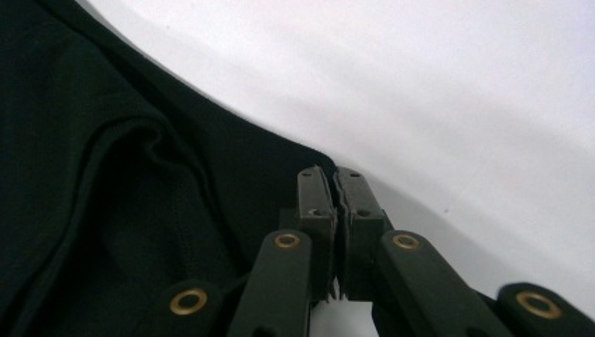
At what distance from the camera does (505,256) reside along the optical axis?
11.6 centimetres

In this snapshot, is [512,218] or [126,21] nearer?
[512,218]

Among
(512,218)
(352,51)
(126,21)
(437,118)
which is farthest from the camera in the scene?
(126,21)

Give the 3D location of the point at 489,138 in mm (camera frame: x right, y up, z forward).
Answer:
(85, 13, 134)

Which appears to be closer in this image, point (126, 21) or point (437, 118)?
point (437, 118)

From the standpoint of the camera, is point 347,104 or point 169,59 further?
point 169,59

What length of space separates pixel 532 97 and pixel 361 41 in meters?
0.085

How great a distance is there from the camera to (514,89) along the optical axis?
14.0cm

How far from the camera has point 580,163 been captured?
12.4 centimetres

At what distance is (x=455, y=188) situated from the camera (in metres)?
0.128

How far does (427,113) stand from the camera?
142 millimetres

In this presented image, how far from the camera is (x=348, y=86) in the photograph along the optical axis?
154 mm

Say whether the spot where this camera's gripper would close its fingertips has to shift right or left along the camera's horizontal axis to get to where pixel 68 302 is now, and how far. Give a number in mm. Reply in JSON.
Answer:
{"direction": "left", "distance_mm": 85}

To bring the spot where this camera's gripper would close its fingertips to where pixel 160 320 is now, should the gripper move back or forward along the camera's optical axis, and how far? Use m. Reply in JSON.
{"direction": "back", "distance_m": 0.061}

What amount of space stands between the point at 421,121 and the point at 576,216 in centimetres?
6.9

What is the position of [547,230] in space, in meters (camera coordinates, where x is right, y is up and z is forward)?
(0.097, -0.024, 0.117)

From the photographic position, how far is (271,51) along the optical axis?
0.170 meters

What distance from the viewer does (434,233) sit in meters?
0.123

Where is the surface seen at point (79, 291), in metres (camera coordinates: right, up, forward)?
(-0.072, -0.041, 0.101)

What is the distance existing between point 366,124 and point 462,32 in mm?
72

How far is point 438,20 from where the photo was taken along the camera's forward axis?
160 mm

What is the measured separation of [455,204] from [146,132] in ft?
0.427

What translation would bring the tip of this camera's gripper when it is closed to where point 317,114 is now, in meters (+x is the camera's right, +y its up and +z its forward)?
(0.001, 0.033, 0.039)

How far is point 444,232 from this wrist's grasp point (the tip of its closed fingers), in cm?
5.5

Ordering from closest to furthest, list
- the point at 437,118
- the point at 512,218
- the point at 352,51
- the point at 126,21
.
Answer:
the point at 512,218, the point at 437,118, the point at 352,51, the point at 126,21

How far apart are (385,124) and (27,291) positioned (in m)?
0.154

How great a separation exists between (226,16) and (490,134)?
6.25 inches
